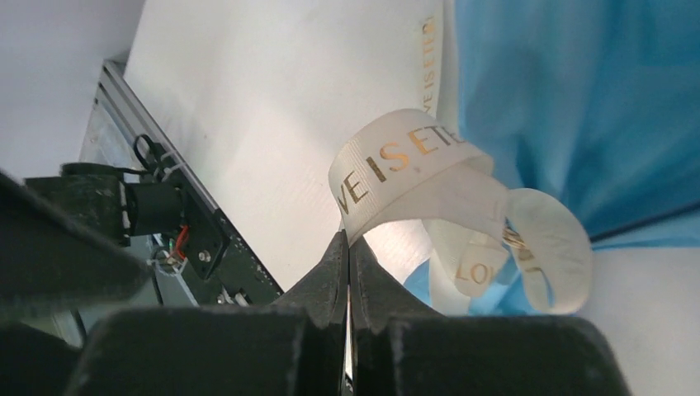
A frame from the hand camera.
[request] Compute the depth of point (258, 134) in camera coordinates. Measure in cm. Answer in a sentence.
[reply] The z-distance from the camera to point (258, 134) is 37.1 centimeters.
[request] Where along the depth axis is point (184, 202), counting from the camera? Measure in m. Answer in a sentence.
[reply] Measured from the camera, point (184, 202) is 0.431 meters away.
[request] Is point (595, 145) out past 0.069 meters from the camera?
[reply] Yes.
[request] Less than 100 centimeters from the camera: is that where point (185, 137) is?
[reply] Yes.
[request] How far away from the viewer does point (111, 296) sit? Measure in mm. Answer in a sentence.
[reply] From the lens, point (111, 296) is about 102 millimeters away.
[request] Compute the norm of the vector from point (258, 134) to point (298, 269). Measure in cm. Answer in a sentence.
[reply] The distance separating point (258, 134) and point (298, 269) is roughly 14.5 centimeters.
